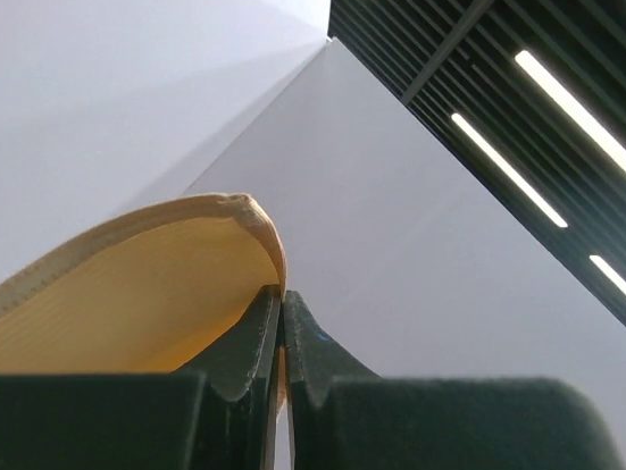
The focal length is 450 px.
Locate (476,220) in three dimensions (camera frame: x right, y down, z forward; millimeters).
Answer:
(317, -27, 888)

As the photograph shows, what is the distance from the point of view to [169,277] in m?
0.14

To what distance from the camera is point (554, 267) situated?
0.88 m

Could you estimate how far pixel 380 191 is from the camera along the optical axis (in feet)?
2.93

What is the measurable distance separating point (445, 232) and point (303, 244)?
276 mm

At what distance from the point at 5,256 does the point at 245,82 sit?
474mm

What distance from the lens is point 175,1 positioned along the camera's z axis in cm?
48.8

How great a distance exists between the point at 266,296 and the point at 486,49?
2499 mm

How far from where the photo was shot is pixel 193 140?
740 millimetres

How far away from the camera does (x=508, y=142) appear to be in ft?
8.48

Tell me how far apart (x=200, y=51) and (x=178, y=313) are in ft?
1.74

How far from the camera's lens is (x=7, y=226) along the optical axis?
461mm

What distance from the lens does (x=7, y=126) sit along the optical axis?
38.4 cm

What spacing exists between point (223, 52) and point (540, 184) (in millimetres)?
2453

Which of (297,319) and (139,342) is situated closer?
(297,319)

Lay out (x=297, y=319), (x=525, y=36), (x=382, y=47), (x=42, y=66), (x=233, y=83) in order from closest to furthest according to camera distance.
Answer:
(x=297, y=319), (x=42, y=66), (x=233, y=83), (x=525, y=36), (x=382, y=47)

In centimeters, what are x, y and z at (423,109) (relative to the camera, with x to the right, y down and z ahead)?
(67.3, -77.0, 279.7)

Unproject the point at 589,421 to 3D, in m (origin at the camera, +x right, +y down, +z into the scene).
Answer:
(0.020, 0.014, 0.033)

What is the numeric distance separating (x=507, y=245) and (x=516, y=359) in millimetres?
213

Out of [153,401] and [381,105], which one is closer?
[153,401]

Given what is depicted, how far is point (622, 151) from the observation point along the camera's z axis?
2.14 m

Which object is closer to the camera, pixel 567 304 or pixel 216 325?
pixel 216 325

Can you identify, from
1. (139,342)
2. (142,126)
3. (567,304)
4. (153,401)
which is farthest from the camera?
(567,304)
